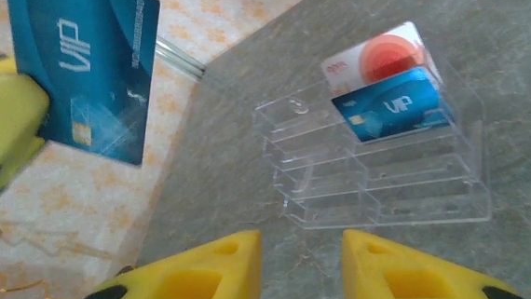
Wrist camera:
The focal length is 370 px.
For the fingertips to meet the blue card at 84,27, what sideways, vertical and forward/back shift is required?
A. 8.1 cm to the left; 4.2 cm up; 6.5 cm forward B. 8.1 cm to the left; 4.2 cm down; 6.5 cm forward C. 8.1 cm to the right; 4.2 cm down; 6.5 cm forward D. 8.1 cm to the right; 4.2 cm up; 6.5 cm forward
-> A
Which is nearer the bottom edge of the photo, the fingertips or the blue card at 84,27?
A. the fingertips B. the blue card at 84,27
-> A
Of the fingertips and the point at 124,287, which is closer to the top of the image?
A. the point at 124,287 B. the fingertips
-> B
